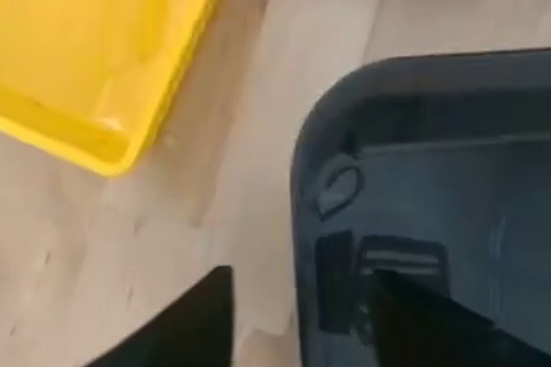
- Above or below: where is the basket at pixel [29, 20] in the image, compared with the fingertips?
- above
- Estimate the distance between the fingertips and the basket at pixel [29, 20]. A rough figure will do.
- 0.18 meters
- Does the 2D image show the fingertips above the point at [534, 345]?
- yes
